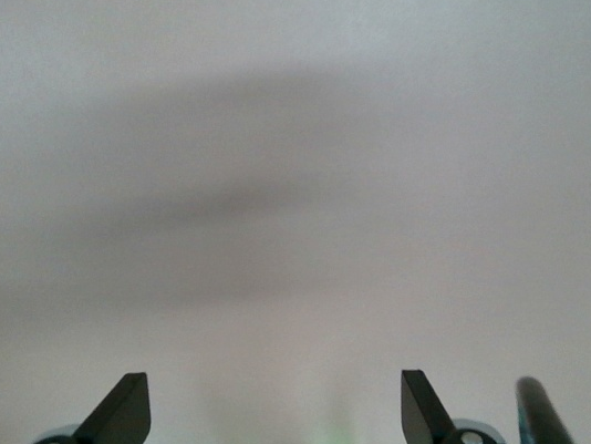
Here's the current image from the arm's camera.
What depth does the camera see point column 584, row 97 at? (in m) 0.460 m or so.
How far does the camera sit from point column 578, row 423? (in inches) Close to 25.2 in.
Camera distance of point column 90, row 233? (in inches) I'd estimate 21.9 in.
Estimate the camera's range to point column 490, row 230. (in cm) Looks like 52.6 cm.
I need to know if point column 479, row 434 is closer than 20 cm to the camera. yep
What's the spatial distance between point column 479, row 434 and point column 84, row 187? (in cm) Close to 53.5 cm.
